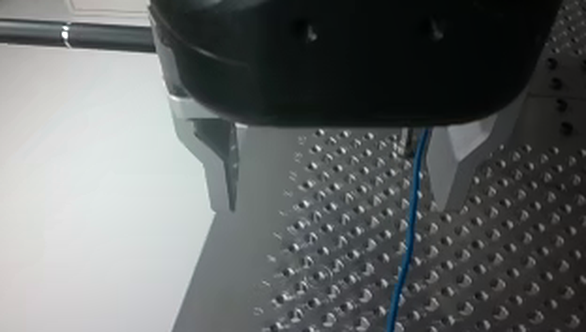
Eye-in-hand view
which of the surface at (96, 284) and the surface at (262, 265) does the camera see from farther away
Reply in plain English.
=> Checking the surface at (96, 284) against the surface at (262, 265), the farther from the camera turns out to be the surface at (96, 284).
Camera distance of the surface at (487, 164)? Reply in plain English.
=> In camera coordinates, the surface at (487, 164) has a depth of 433 mm.
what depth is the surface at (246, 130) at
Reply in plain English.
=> The distance from the camera to the surface at (246, 130) is 478 mm.
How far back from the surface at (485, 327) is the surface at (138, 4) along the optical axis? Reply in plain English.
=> With the surface at (485, 327) set to zero depth, the surface at (138, 4) sits at 1621 mm.
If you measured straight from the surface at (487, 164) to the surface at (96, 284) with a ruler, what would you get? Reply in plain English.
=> The surface at (487, 164) and the surface at (96, 284) are 1049 mm apart.
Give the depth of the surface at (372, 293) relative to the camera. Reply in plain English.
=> The surface at (372, 293) lies at roughly 358 mm from the camera.
